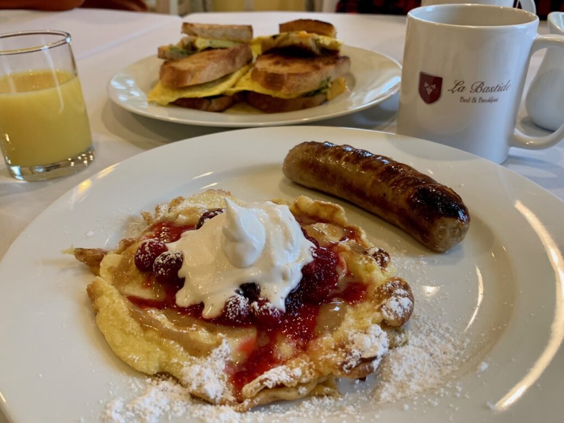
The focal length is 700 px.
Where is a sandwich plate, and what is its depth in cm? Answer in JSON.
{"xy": [358, 95], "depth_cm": 50.2}
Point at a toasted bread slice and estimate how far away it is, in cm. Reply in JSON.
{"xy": [298, 71], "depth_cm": 50.7}
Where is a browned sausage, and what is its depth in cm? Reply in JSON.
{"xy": [382, 190], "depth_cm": 38.4}
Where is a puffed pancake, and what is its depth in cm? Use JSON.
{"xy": [251, 320], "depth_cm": 32.5}
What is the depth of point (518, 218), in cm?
37.0
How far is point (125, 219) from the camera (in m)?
0.387
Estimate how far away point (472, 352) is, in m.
0.318
